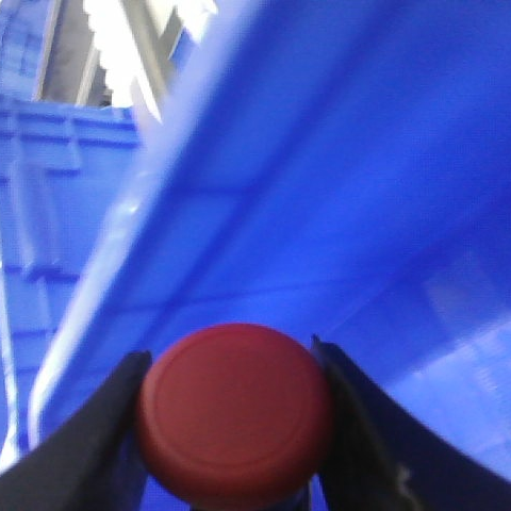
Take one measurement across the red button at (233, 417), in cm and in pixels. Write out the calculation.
Real span ≈ 3.6 cm
Edge pixels: (137, 417), (332, 417)
Apparent span = 332 - 137 = 195 px
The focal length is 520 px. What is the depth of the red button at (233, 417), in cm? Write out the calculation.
Distance = focal length * real span / apparent span = 520 * 3.6 / 195 = 9.6 cm
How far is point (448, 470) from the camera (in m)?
0.069
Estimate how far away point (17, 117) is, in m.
0.476
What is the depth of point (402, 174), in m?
0.177
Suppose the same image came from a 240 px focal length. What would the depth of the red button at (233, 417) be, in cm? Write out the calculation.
Distance = focal length * real span / apparent span = 240 * 3.6 / 195 = 4.4 cm
